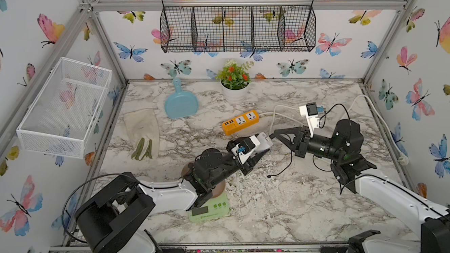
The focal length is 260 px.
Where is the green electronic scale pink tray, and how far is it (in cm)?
(217, 207), 83.9 cm
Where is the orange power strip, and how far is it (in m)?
(251, 117), 1.059 m
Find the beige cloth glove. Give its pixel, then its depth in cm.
(140, 124), 106.4 cm
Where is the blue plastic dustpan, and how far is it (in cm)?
(180, 104), 113.6 cm
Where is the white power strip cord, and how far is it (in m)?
(405, 161), 0.976 m
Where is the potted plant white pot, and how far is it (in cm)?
(233, 97), 110.3 cm
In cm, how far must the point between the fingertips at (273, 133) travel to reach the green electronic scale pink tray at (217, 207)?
31.6
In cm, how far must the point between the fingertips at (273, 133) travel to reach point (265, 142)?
3.6
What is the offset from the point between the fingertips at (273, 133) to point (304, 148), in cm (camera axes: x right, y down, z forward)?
7.1, 3.3, -7.0
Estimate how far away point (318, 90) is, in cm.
120.1
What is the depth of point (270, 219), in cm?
83.5
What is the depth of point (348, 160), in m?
0.657
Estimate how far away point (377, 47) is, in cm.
112.4
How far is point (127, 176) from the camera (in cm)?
48.0
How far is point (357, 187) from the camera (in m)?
0.599
